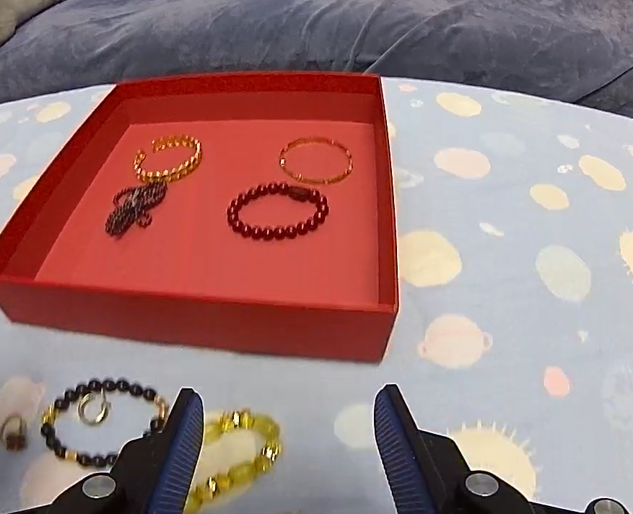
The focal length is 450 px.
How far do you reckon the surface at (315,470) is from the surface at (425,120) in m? roughly 0.322m
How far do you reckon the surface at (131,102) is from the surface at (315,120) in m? roughly 0.175m
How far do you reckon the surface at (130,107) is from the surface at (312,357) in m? roughly 0.301m
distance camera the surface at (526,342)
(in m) roughly 0.242m
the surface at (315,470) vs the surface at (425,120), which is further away the surface at (425,120)
